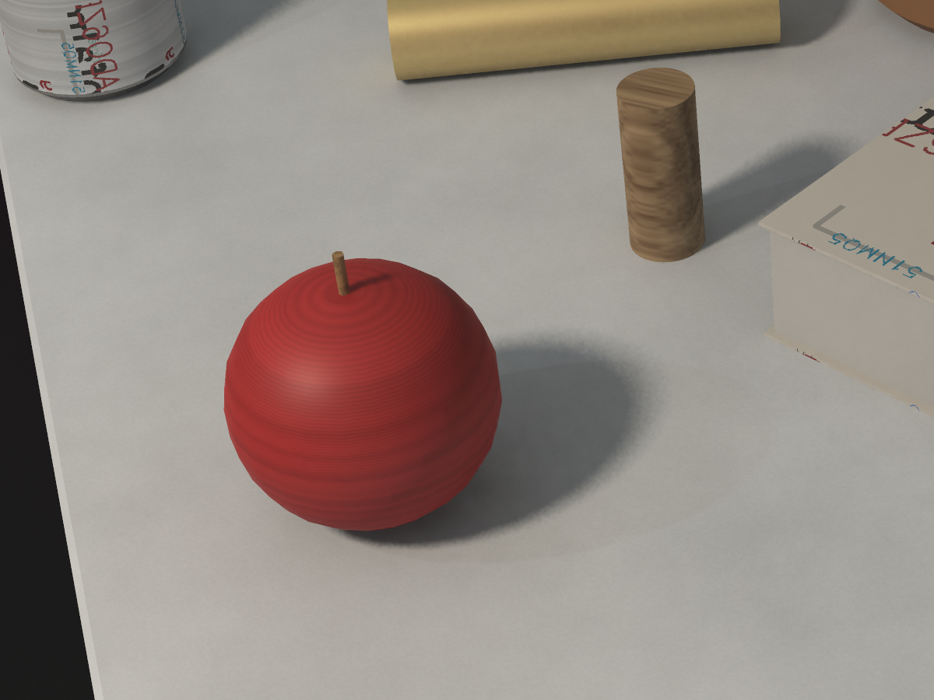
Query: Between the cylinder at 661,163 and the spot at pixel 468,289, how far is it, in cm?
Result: 6.0
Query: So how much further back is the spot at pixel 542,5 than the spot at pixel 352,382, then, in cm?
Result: 17.0
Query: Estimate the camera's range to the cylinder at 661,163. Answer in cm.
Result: 61.2
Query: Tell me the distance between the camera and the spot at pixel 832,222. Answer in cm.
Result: 57.7
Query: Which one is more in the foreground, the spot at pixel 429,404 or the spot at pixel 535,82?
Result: spot at pixel 429,404
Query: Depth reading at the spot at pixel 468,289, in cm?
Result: 63.1
